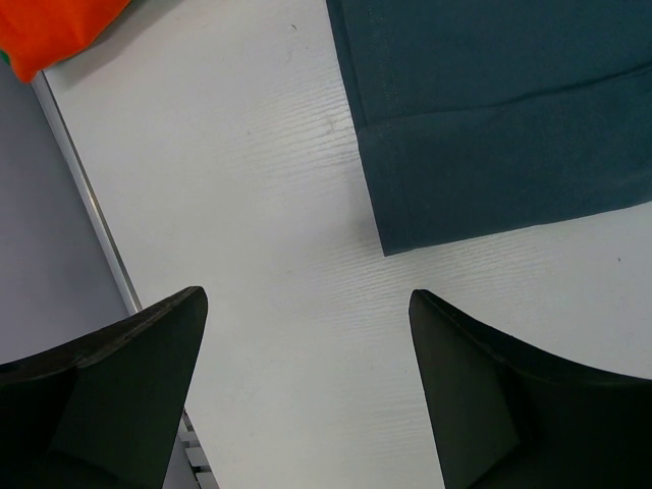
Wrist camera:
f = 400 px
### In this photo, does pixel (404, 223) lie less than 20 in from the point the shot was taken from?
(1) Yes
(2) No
1

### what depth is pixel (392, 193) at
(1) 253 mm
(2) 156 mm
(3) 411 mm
1

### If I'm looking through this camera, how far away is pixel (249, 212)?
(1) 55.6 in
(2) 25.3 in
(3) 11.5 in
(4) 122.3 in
3

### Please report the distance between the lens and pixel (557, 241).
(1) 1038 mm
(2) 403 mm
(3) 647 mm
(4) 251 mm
4

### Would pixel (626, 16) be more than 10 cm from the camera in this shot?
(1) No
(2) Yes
2

